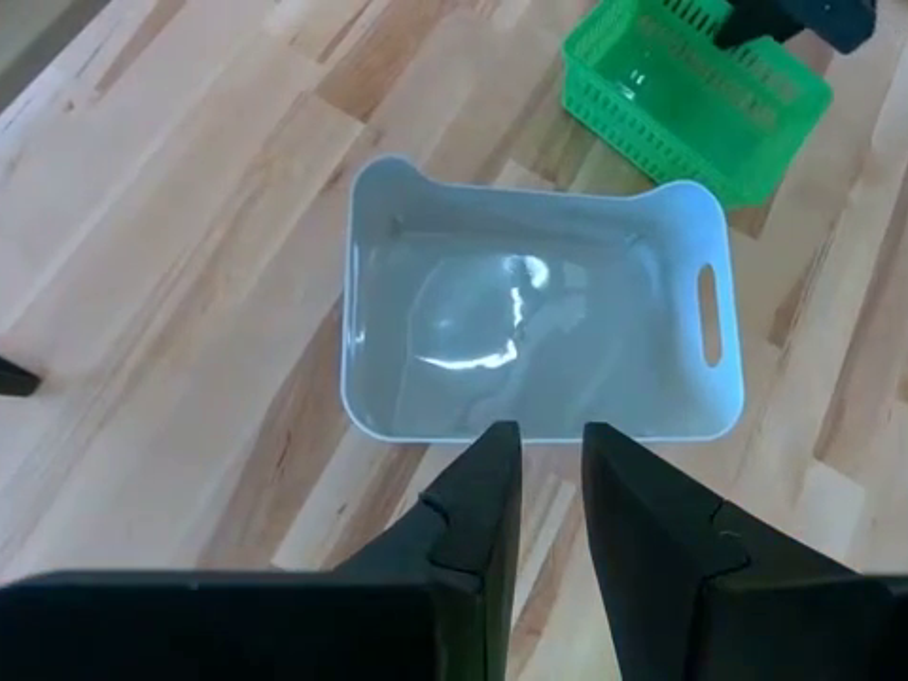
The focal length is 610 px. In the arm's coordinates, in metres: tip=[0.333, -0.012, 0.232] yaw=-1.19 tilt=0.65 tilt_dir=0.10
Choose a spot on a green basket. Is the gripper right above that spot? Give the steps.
Green basket: pixel (710, 112)
Where the gripper would land: (436, 495)
Offset right in the image ≈ 0.192 m
Offset up in the image ≈ 0.271 m
Image right, in the arm's axes = (cos(yaw), sin(yaw)) = (cos(-1.19), sin(-1.19)) = (0.372, -0.928)
Image up, in the arm's axes = (-sin(yaw), cos(yaw)) = (0.928, 0.372)
Move = offset right × image right + offset up × image up = 0.192 × (0.372, -0.928) + 0.271 × (0.928, 0.372) = (0.323, -0.077) m
Goal = tip + move = (0.333, -0.012) + (0.323, -0.077) = (0.656, -0.089) m
Length of the move = √(0.323² + (-0.077)²) = 0.332 m
Lined up (within 0.02 m)? 0.332 ≥ 0.02, so no
